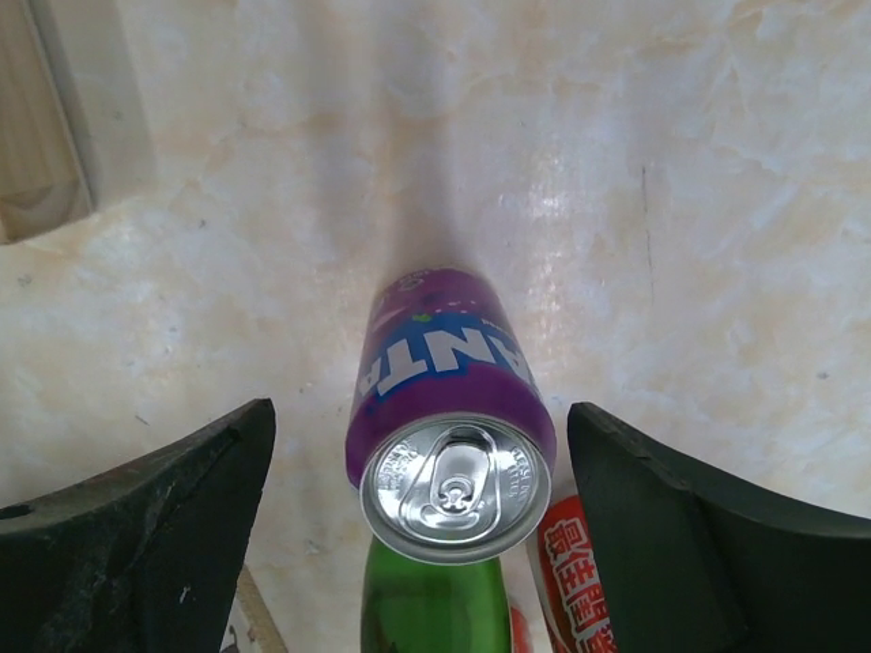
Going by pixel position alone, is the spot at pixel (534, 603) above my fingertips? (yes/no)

No.

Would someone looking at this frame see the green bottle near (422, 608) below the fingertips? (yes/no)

Yes.

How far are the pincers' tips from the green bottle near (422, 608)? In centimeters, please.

About 11.4 cm straight-line.

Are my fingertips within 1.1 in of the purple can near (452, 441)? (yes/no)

yes

